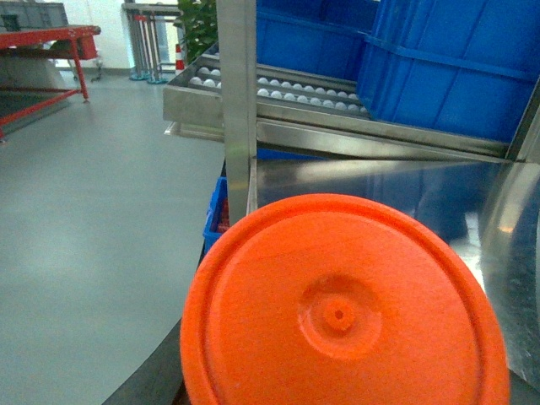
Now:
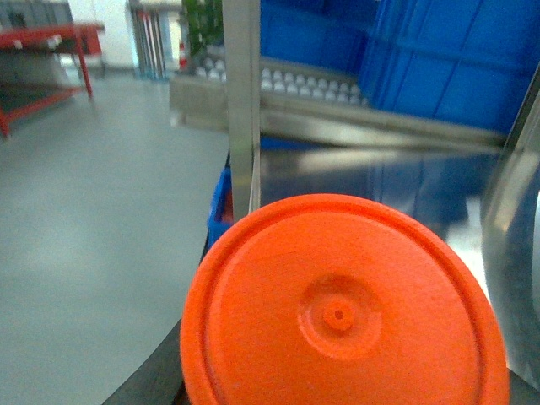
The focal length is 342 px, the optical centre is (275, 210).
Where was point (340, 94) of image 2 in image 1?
[338, 102]
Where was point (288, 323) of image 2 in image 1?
moved
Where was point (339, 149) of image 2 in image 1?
[338, 159]
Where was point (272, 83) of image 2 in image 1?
[269, 91]
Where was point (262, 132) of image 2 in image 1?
[259, 142]
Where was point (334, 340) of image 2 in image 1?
moved
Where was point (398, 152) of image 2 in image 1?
[398, 162]
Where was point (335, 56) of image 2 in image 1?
[333, 62]
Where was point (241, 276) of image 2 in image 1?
moved
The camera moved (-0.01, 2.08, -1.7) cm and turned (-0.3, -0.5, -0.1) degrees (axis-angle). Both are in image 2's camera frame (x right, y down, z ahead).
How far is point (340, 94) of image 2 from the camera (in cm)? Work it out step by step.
Match in image 1: (338, 102)
Lens distortion: small
With the camera's turn undone = (338, 102) rotated by (0.3, 0.5, 0.1) degrees = (341, 100)
Shift in y = 100 − 94 = 6 px, too small to triangulate
Estimated depth ≈ 99.9 cm
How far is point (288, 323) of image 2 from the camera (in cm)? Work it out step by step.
Match in image 1: it moved, so can't triangulate
Estimated depth ≈ 6.8 cm
